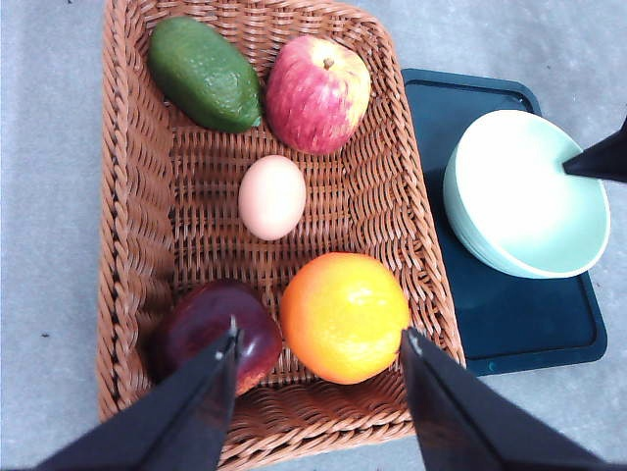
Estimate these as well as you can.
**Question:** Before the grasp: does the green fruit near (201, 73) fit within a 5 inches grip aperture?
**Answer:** yes

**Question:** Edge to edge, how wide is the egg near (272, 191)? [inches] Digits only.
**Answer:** 1.7

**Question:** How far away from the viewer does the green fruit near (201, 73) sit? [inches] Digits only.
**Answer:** 11.0

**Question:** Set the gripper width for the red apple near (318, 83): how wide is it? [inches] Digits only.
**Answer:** 2.6

